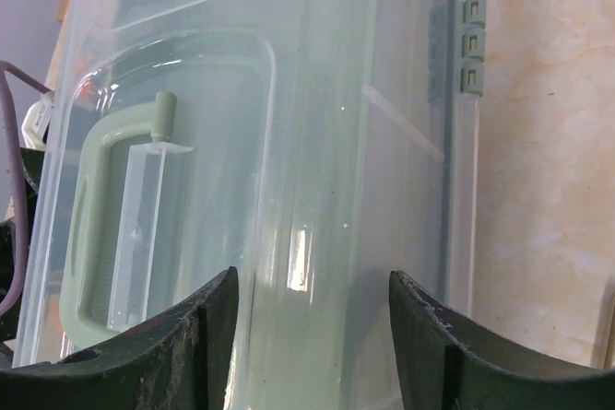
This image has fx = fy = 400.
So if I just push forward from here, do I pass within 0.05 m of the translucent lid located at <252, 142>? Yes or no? Yes.
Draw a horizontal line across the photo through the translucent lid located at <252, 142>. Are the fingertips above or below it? Below.
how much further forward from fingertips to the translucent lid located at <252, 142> ~57 mm.
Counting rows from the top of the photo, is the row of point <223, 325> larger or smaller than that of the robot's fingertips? Larger.
